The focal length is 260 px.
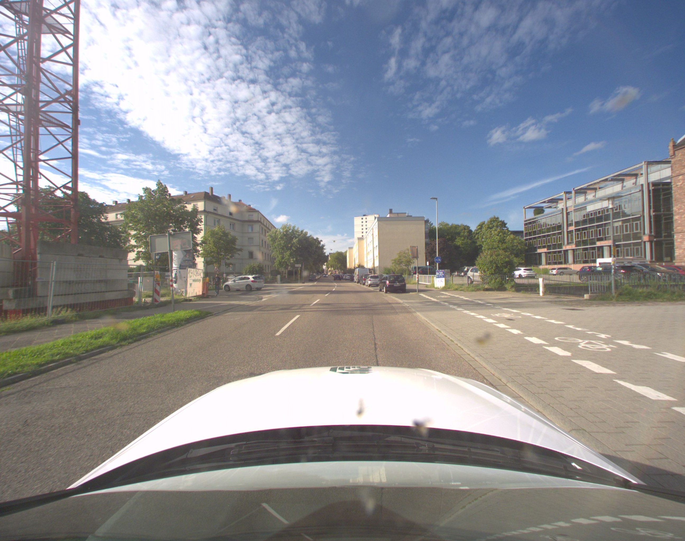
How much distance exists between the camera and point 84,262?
1117 centimetres

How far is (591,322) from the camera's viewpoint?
677cm

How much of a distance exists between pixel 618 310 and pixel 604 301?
365cm

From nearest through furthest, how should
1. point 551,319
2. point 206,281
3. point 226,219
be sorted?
point 551,319 < point 206,281 < point 226,219

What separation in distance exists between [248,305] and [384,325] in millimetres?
8861

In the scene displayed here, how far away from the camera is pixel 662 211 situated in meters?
37.8

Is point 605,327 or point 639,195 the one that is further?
point 639,195

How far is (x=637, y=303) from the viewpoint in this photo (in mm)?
10507

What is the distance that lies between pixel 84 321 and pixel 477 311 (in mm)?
13825

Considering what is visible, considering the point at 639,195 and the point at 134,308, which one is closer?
the point at 134,308

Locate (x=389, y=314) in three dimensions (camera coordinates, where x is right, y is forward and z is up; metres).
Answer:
(1.50, 9.10, -1.60)

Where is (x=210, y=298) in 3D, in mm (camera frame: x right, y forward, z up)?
(-9744, 18278, -2048)

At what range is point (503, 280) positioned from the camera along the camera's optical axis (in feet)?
61.8

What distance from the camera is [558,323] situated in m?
6.77

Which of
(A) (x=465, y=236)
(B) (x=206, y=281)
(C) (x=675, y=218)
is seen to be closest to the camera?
(B) (x=206, y=281)

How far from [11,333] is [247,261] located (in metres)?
53.5

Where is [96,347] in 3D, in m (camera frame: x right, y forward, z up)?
(-5.51, 5.62, -1.70)

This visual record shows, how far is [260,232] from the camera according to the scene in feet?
200

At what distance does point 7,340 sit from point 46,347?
2428mm

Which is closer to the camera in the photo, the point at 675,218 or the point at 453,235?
the point at 675,218

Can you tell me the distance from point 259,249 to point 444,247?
45.2 meters

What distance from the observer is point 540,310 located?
9281 mm

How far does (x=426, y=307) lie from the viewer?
1057cm
